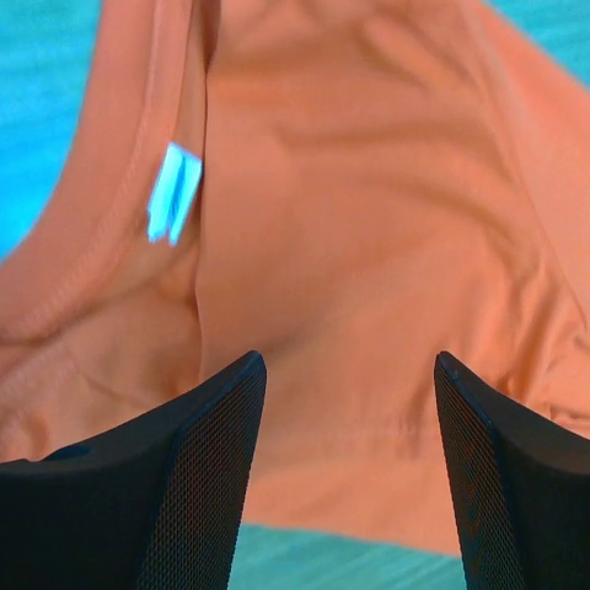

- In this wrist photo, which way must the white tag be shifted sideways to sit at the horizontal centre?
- Right
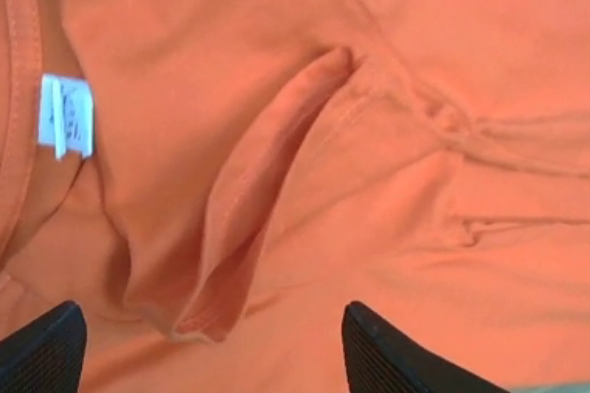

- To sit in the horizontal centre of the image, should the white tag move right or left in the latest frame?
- Right
